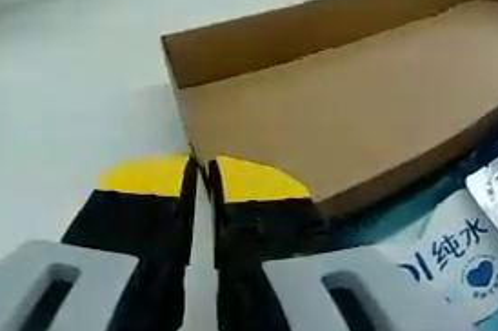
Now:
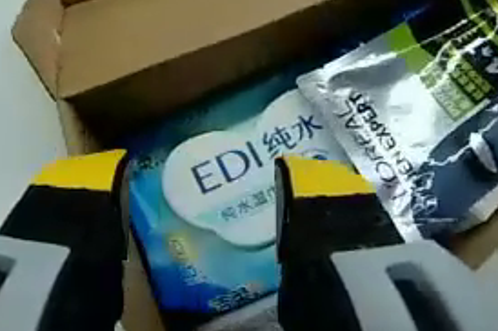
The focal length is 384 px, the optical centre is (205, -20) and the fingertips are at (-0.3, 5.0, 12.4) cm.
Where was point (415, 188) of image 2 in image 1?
out of view
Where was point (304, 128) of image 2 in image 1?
[471, 233]
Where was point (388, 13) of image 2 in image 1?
out of view
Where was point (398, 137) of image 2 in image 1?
out of view
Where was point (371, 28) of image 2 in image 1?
out of view
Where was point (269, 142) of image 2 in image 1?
[439, 252]
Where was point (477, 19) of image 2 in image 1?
out of view
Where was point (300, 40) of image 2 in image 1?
[467, 138]
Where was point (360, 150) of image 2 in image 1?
out of view
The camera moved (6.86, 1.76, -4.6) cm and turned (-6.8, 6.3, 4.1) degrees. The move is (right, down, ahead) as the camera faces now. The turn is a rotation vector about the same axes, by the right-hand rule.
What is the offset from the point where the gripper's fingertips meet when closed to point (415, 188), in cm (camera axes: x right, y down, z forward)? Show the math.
In image 1: out of view, so can't triangulate
Depth ≈ 14.4 cm
Right of the camera ≈ 10.1 cm
Down from the camera ≈ 10.0 cm
From the fingertips = (right, down, depth) - fingertips = (10.1, 10.0, 14.4) - (-0.3, 5.0, 12.4) = (10.4, 5.0, 2.0) cm
Between the fingers? no
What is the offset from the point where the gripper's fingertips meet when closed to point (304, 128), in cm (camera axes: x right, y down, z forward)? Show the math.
In image 1: (471, 233)
Lens distortion: too large to triangulate
Depth ≈ 19.6 cm
Right of the camera ≈ 5.5 cm
Down from the camera ≈ 8.1 cm
From the fingertips = (right, down, depth) - fingertips = (5.5, 8.1, 19.6) - (-0.3, 5.0, 12.4) = (5.8, 3.1, 7.2) cm
Between the fingers? no
